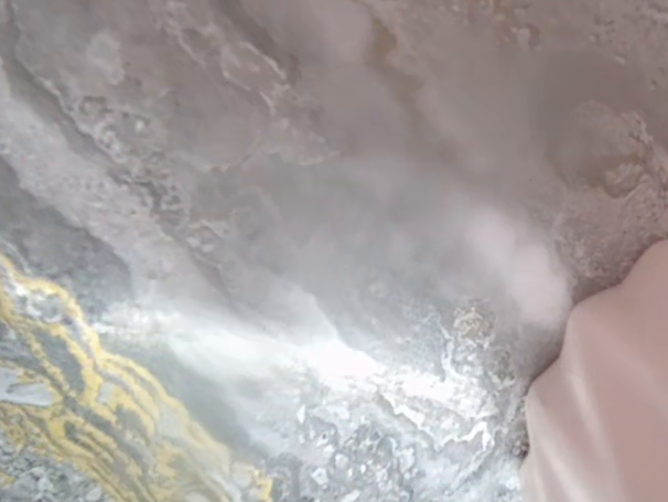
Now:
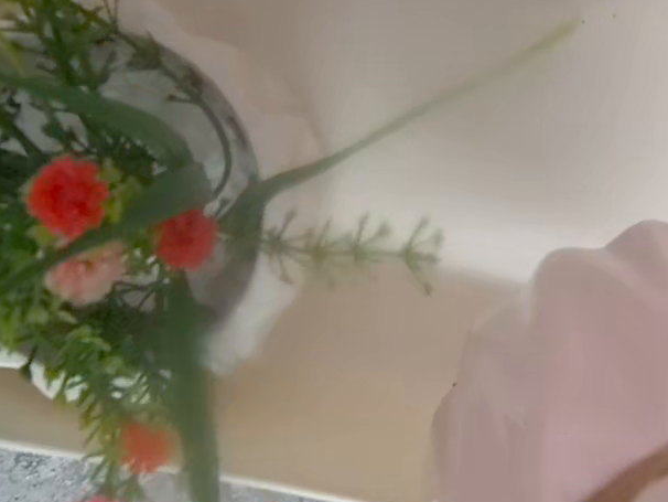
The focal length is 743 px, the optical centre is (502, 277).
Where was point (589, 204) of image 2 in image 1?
out of view
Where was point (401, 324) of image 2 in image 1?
out of view
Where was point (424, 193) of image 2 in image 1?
out of view
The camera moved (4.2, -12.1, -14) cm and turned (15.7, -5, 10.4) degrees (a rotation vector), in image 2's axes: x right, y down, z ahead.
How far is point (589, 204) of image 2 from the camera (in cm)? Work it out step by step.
Match in image 1: out of view, so can't triangulate
Depth ≈ 26.8 cm
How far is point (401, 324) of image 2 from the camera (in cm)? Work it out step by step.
Match in image 1: out of view, so can't triangulate
Depth ≈ 26.0 cm
